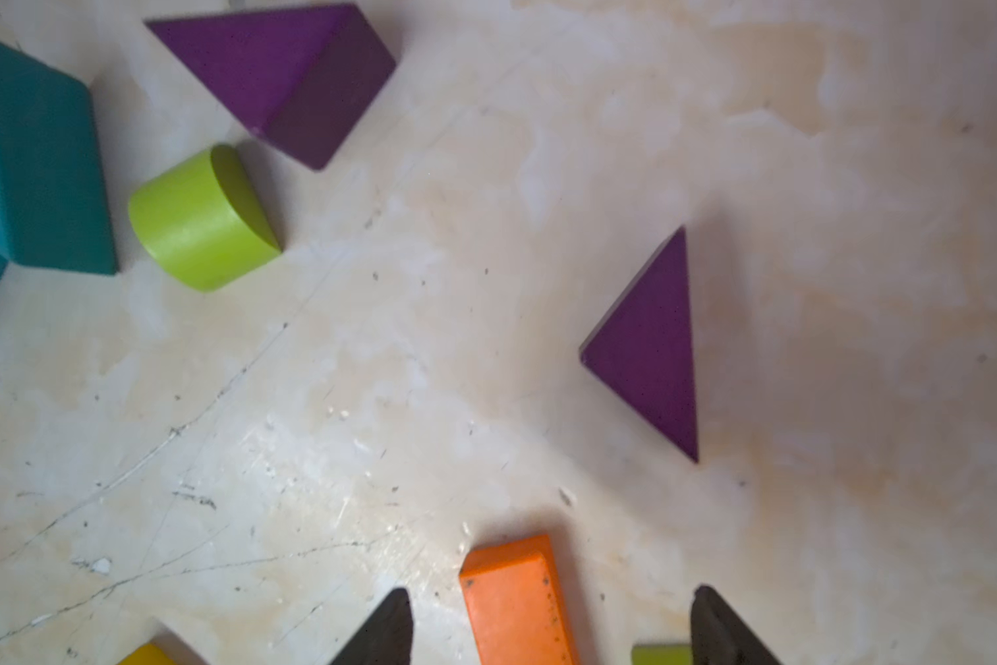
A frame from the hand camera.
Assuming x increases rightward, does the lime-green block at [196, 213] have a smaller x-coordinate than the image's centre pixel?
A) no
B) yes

B)

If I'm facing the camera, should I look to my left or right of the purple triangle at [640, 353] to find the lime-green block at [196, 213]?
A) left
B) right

B)

